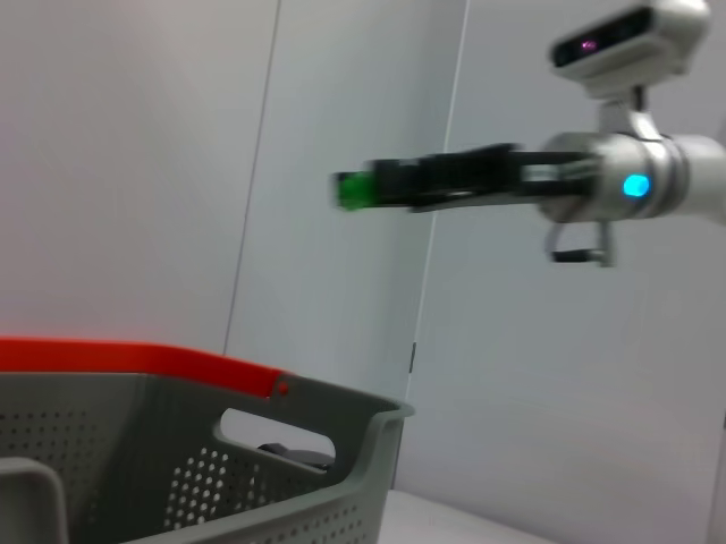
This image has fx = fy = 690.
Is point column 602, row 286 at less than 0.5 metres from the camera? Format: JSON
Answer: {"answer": false}
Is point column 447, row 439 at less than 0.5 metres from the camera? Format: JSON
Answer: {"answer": false}
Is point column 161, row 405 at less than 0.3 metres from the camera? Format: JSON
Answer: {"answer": false}
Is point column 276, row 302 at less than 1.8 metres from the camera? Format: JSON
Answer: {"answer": true}
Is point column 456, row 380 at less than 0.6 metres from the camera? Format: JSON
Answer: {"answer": false}
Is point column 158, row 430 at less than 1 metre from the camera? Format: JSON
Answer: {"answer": true}
